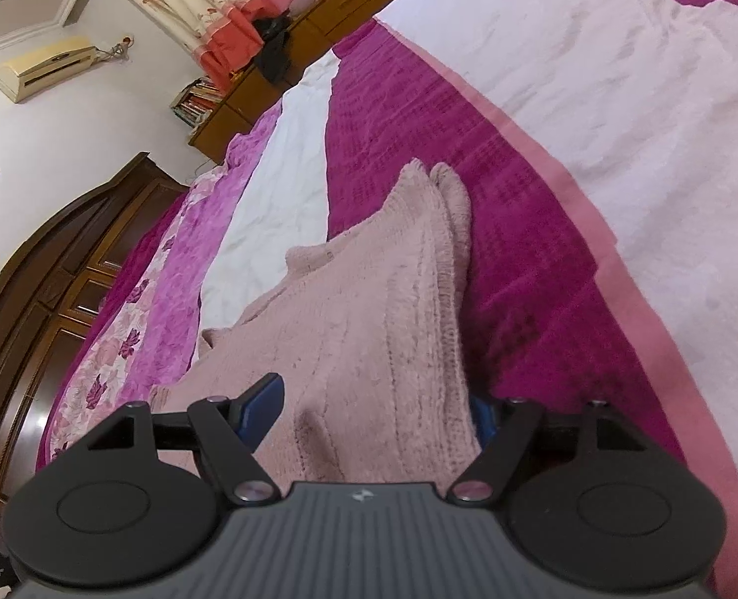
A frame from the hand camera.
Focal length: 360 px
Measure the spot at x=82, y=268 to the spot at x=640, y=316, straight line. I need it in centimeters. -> About 168.2cm
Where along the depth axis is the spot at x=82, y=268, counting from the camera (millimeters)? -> About 1190mm
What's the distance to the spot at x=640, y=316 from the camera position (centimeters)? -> About 9.0cm
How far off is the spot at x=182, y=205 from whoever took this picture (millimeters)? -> About 1418mm
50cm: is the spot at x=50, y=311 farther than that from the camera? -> Yes
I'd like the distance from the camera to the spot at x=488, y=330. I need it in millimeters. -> About 141mm
